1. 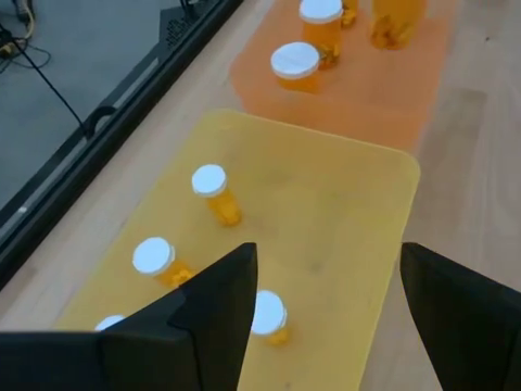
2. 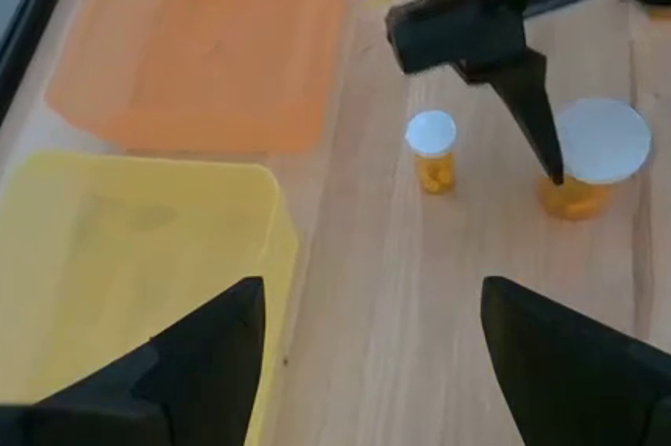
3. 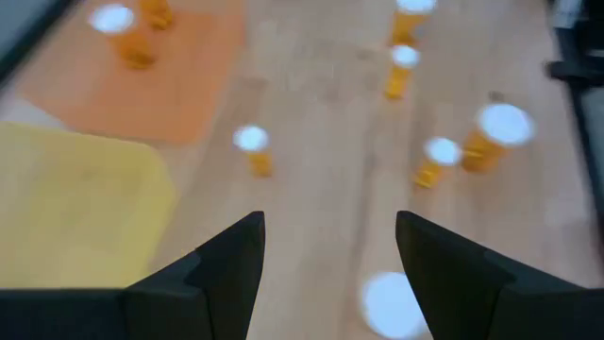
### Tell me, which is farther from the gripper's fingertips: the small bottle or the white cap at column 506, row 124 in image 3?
the small bottle

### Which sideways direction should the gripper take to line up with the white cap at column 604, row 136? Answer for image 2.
right

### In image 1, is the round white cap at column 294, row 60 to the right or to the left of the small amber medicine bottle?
right

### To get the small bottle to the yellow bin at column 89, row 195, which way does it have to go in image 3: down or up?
down

